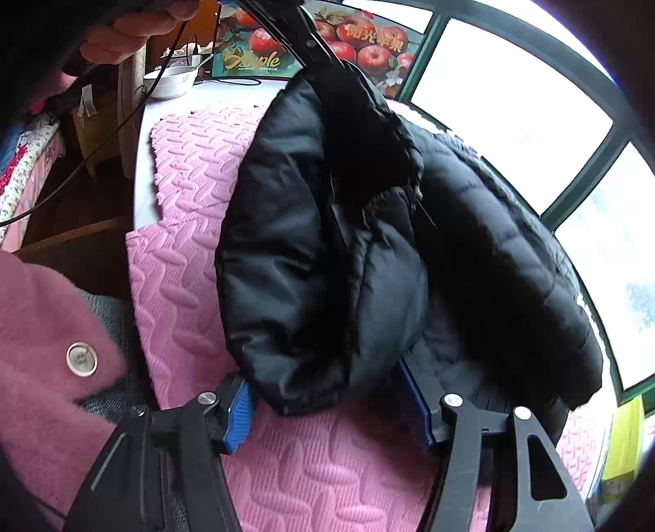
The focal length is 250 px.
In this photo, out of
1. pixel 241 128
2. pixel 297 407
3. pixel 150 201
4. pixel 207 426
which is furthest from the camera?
pixel 241 128

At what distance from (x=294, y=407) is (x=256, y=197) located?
0.081 meters

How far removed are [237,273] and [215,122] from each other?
12.44 inches

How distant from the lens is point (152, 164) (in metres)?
0.217

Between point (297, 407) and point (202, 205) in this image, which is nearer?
point (297, 407)

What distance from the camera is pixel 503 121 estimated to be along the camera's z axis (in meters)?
0.409

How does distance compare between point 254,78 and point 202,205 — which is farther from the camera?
point 254,78

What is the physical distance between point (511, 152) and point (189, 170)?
0.659 meters

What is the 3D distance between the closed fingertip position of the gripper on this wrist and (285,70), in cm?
61.8

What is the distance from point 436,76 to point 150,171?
0.729m

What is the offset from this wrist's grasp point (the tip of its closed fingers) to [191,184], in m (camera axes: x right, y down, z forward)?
(-0.130, -0.126, 0.075)

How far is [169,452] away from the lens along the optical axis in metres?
0.055

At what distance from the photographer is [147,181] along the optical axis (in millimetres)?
202

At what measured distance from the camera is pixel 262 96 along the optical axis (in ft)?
1.207

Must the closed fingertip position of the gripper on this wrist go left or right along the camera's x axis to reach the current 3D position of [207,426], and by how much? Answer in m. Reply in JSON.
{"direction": "left", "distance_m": 0.037}

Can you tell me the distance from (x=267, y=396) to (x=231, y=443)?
24mm

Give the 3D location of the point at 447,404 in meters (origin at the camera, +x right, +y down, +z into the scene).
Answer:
(0.039, 0.042, 0.068)

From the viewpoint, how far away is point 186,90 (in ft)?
1.118

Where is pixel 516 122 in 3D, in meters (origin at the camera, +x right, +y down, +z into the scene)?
(0.452, -0.369, 0.382)

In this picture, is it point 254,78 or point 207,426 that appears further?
point 254,78

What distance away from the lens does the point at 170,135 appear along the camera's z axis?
24.7cm

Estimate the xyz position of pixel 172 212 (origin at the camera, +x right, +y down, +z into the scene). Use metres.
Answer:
(-0.131, -0.055, 0.180)

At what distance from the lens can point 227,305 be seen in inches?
3.45

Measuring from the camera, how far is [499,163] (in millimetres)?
472

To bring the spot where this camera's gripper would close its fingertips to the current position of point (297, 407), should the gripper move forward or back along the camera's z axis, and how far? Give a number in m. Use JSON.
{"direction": "back", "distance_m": 0.048}

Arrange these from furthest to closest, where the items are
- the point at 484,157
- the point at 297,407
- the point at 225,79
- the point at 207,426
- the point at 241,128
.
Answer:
the point at 484,157 → the point at 225,79 → the point at 241,128 → the point at 297,407 → the point at 207,426

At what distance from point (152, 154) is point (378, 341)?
0.322 m
